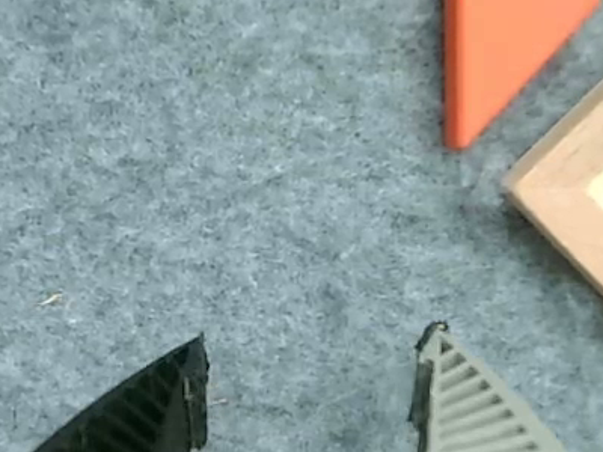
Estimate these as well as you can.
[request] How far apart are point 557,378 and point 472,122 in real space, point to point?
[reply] 6 centimeters
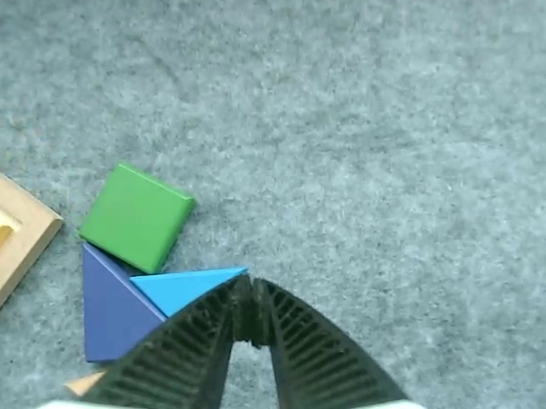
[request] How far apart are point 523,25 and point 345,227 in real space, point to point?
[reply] 12 centimeters
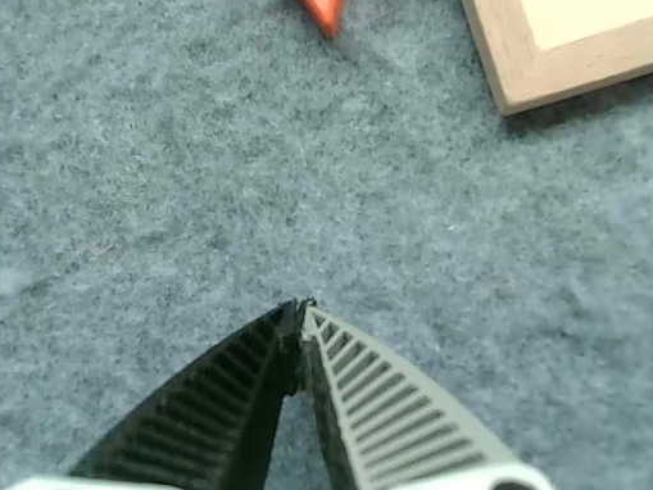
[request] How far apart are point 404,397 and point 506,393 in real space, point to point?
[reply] 4 centimeters
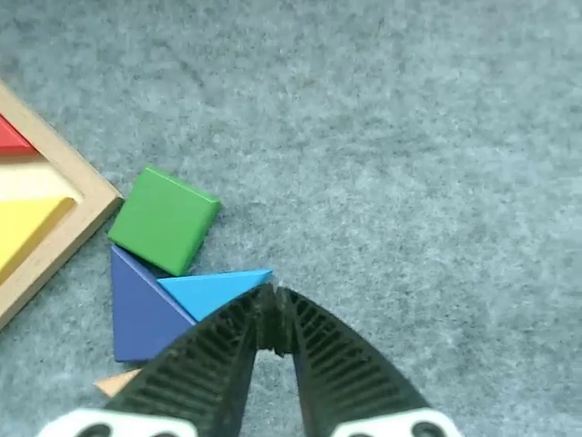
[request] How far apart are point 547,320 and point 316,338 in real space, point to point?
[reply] 11 centimeters
